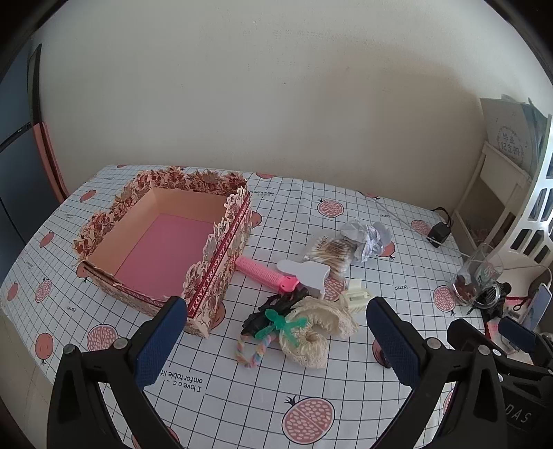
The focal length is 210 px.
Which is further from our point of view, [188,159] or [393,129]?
[188,159]

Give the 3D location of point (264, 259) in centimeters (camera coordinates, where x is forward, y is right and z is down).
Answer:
(36.6, -1.9, 3.8)

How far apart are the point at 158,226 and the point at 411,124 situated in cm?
67.9

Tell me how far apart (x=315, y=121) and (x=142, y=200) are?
1.526 feet

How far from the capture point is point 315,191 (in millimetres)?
531

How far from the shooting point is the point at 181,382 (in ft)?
0.686

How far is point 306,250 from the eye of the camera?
387 millimetres

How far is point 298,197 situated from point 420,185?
40.3 centimetres

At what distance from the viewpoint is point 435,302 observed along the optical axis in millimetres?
307

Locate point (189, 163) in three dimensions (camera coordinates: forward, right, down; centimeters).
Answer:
(67.0, -30.2, -26.0)

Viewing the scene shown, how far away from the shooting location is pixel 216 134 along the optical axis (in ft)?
1.908

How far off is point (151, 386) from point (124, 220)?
0.947 ft

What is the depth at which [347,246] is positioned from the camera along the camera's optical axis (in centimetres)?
35.2

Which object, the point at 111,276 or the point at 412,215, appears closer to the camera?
the point at 111,276

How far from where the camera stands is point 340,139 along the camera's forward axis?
1.703 ft

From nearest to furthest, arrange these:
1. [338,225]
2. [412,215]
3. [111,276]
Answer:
1. [111,276]
2. [338,225]
3. [412,215]

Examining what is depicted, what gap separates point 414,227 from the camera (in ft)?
1.502
